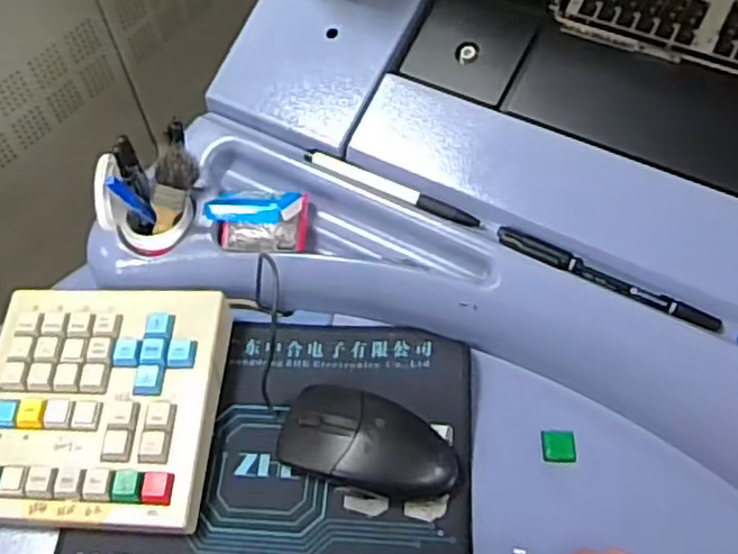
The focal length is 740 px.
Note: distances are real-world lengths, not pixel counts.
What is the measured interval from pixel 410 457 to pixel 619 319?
153mm

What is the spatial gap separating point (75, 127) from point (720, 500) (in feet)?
2.965

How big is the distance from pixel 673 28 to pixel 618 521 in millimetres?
317

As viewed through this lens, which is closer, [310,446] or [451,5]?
[310,446]

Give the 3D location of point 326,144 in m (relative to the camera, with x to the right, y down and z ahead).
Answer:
(-0.031, -0.095, 0.534)

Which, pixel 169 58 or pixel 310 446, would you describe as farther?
pixel 169 58

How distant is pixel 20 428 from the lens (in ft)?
1.568

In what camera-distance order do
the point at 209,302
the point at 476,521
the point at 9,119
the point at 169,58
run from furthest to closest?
the point at 169,58
the point at 9,119
the point at 209,302
the point at 476,521

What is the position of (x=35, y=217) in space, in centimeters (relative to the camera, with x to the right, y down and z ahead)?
(-47.1, -8.4, 103.2)

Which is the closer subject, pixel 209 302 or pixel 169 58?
pixel 209 302

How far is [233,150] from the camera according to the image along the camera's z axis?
0.556 metres

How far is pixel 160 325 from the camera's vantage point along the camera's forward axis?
0.501 meters

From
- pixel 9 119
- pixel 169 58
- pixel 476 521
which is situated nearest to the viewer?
pixel 476 521

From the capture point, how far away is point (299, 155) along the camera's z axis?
540 mm

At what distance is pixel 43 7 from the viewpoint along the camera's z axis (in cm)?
88.9

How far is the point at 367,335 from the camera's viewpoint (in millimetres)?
524

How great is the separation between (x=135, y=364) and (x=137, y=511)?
96 millimetres

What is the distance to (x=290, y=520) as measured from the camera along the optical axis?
461 millimetres

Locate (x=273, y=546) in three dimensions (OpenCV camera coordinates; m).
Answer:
(-0.058, 0.164, 0.453)

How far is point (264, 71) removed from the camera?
0.563 m

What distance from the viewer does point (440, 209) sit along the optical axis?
0.503 meters

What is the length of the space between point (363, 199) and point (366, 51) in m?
0.111

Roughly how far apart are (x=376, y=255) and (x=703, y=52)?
0.246 m
